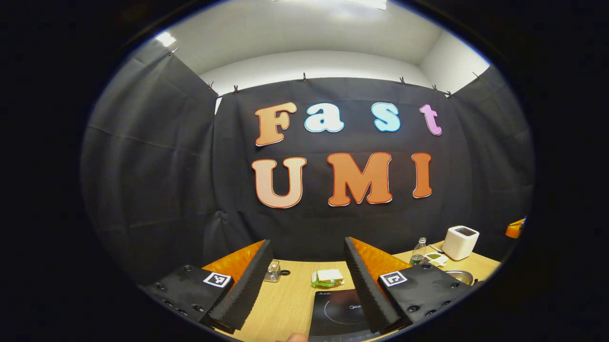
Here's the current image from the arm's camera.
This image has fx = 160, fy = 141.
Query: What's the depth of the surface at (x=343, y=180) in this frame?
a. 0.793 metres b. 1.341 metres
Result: a
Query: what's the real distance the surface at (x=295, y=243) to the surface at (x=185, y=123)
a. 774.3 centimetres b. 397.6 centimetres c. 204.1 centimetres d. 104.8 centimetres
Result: d
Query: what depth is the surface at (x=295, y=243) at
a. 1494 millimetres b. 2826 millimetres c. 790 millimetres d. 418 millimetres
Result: c
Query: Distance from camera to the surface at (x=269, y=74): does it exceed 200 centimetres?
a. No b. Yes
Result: a
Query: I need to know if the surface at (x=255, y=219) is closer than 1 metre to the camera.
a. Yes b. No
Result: a
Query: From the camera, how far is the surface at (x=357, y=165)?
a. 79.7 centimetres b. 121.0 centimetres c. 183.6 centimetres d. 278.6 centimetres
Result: a
